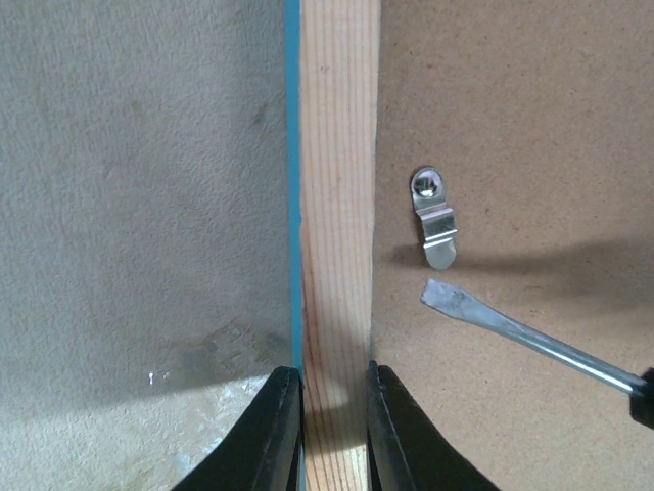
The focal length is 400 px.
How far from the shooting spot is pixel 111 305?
9.1 centimetres

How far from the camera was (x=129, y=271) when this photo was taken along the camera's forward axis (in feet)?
0.294

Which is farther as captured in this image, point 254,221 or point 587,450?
point 587,450

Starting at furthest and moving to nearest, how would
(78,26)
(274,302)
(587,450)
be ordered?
(587,450) → (274,302) → (78,26)

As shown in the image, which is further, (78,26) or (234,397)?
(234,397)

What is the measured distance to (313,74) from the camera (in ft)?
0.225

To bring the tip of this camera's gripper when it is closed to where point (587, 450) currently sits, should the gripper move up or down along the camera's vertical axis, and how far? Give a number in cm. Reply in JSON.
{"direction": "down", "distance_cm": 2.8}

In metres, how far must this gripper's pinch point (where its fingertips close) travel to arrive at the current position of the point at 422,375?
0.024

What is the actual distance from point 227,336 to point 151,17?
0.232 ft

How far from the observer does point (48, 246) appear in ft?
0.278

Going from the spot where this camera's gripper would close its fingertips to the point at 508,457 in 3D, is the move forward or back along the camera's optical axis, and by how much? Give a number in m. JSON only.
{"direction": "forward", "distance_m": 0.020}

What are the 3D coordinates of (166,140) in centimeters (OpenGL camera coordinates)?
(-3.4, 2.2, -8.4)

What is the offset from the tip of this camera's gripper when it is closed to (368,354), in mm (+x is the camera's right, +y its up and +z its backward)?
(7, 11, 10)

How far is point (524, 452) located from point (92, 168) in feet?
0.444

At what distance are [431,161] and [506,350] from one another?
0.055 metres

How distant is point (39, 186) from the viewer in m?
0.082

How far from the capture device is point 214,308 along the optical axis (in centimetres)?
9.6

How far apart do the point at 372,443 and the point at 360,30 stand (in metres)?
0.081

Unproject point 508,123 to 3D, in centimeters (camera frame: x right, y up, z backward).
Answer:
(4.0, 2.7, -8.8)

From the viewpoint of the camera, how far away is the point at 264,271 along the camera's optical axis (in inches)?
3.77

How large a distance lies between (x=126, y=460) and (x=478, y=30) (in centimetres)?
13.1

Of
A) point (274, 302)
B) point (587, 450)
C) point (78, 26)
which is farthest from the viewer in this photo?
point (587, 450)

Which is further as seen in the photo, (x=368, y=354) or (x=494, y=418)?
(x=494, y=418)

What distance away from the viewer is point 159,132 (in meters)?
0.083

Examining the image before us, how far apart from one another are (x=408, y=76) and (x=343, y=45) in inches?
0.73

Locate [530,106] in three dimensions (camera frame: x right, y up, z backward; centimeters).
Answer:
(4.5, 3.1, -8.8)

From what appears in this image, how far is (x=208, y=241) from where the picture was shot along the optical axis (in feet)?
0.300
